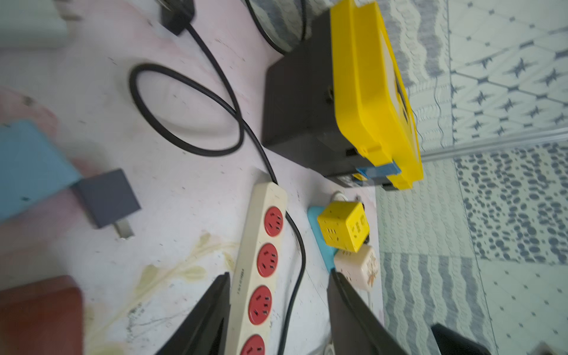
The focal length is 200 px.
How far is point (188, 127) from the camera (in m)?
0.222
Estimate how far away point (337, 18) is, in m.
0.244
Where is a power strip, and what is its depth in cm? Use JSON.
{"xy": [253, 289], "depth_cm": 22.5}
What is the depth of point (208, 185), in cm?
23.1
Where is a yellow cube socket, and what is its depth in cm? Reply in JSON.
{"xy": [344, 224], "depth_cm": 31.6}
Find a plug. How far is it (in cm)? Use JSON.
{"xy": [172, 21], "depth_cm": 20.4}
